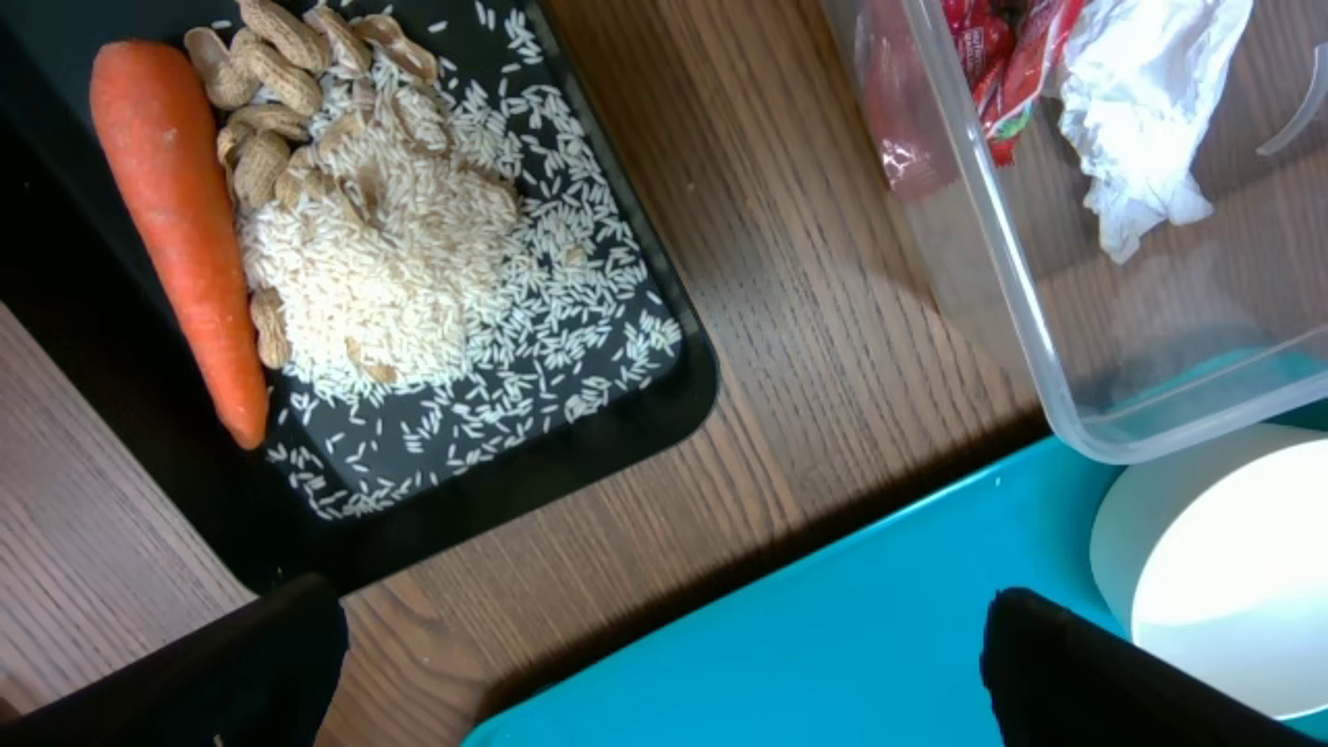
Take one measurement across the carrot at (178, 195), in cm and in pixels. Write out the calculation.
Actual size: about 13.3 cm
Edges: (127, 42), (261, 442)
Size in pixels = sqrt((261 - 127)^2 + (442 - 42)^2) = 422 px
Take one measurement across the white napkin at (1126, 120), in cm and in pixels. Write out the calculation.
Actual size: about 4.7 cm
Edges: (1064, 108), (1203, 135)
Size in pixels = sqrt((1203 - 1064)^2 + (135 - 108)^2) = 142 px
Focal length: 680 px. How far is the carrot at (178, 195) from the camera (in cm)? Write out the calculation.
Depth = focal length * actual size / size in pixels = 680 * 13.3 / 422 = 21.4 cm
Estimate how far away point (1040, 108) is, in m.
0.23
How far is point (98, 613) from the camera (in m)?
0.29
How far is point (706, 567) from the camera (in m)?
0.29
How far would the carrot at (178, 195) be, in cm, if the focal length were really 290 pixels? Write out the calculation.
Depth = focal length * actual size / size in pixels = 290 * 13.3 / 422 = 9.1 cm
